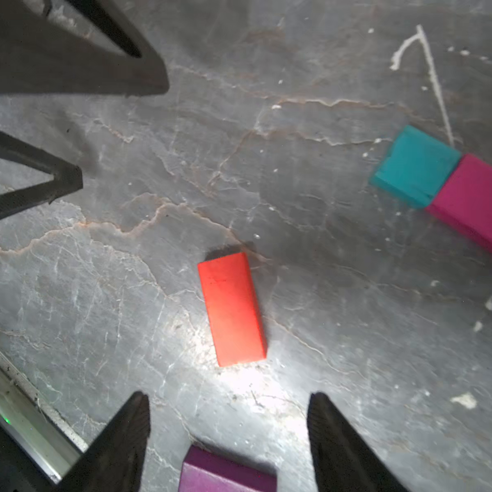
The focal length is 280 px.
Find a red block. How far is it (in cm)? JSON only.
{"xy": [225, 274], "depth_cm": 16.5}
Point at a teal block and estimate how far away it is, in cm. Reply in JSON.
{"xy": [419, 163], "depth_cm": 14.4}
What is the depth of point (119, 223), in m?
0.20
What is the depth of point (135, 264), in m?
0.19
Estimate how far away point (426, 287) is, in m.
0.16
